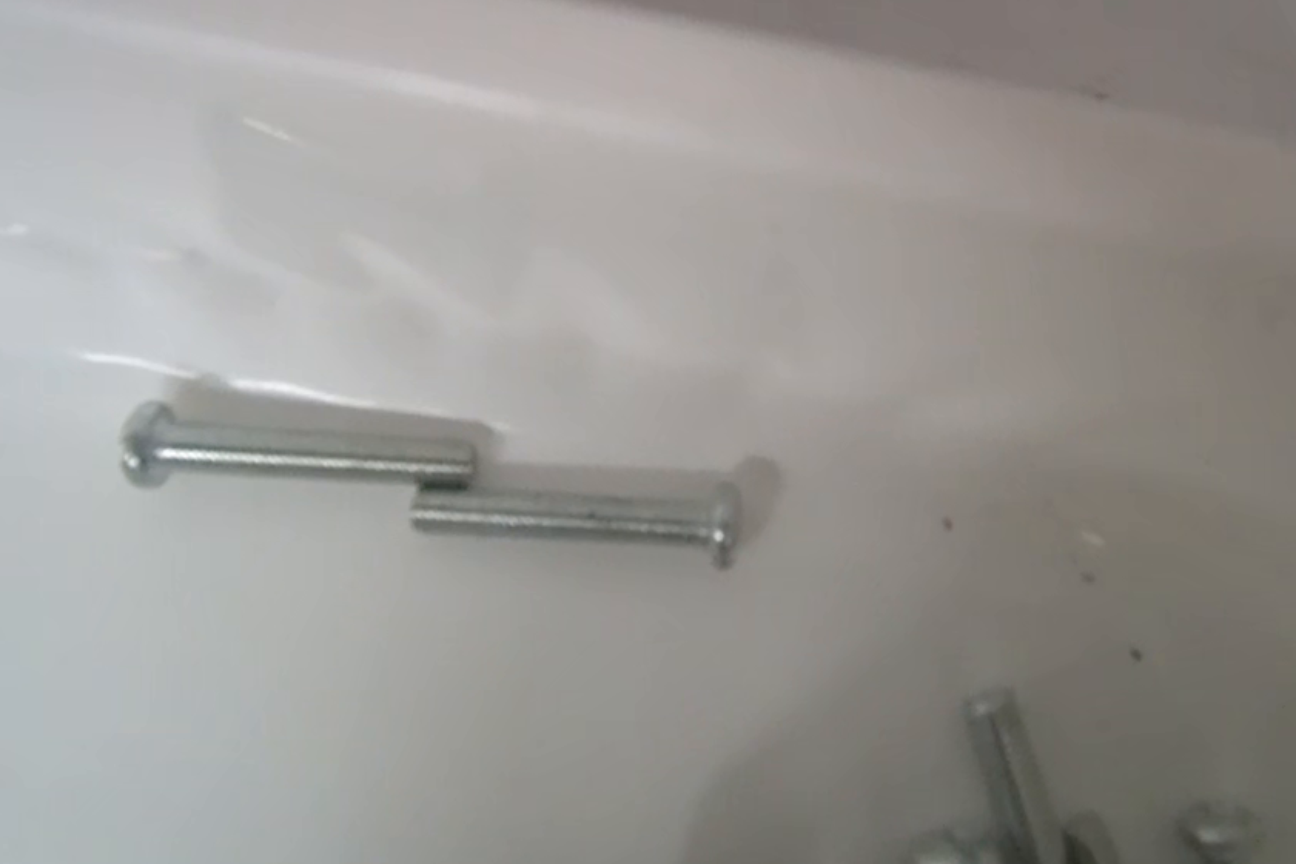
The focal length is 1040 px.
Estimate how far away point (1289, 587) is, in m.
0.11
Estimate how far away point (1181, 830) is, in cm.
10.7
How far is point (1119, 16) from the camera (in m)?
0.12
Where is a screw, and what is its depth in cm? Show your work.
Pixel: (164, 442)
Endpoints: (121, 440), (465, 482)
Size in pixels = √((465 - 121)² + (482 - 440)²) = 347 px
True size ≈ 3.4 cm
Depth = focal length · true size / size in pixels = 1040 · 3.4 / 347 = 10.2 cm
